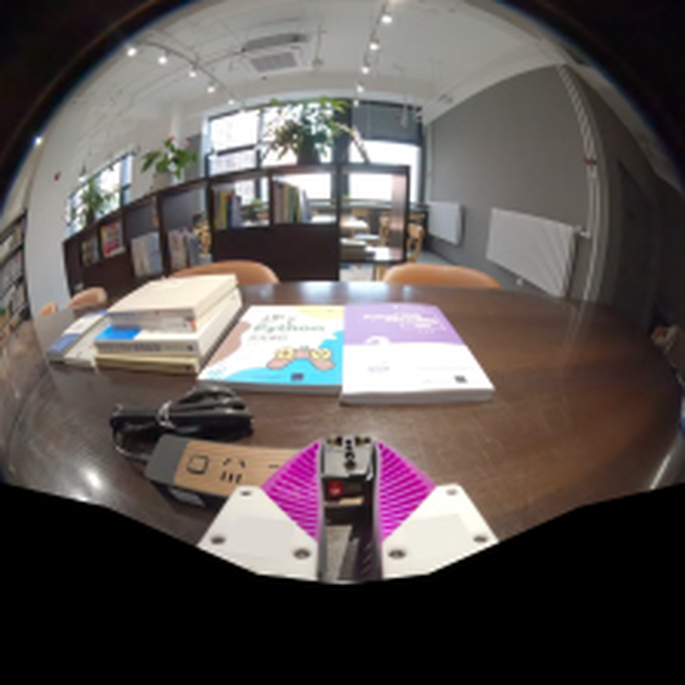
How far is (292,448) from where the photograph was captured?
249 millimetres

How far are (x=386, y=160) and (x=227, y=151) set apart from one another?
3686 millimetres

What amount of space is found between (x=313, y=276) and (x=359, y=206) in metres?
4.13

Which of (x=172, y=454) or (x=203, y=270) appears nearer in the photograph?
(x=172, y=454)

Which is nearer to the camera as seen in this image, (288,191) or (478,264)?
(288,191)

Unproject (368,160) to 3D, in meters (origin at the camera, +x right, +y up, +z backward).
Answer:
(0.149, 1.061, -1.302)

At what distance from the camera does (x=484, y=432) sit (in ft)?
0.85

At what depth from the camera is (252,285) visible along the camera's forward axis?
692 mm

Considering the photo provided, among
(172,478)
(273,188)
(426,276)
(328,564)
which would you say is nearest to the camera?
(328,564)

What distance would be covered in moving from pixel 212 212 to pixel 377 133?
5.32 m

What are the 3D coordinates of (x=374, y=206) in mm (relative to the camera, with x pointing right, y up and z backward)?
(628, 2691, -4830)

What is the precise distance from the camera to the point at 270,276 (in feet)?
2.56

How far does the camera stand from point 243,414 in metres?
0.25

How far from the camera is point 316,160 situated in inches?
51.94

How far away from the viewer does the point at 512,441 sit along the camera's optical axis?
0.789 ft

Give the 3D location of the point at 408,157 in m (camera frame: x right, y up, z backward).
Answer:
(1.487, 4.199, -4.902)

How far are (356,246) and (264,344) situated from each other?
50.71 inches

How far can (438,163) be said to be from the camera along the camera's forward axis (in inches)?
169.08

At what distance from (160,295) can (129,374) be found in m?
0.15

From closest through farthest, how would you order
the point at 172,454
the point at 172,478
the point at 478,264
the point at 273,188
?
1. the point at 172,478
2. the point at 172,454
3. the point at 273,188
4. the point at 478,264

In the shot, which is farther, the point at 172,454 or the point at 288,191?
the point at 288,191

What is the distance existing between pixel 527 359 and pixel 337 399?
338mm

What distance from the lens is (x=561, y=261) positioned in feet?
5.72
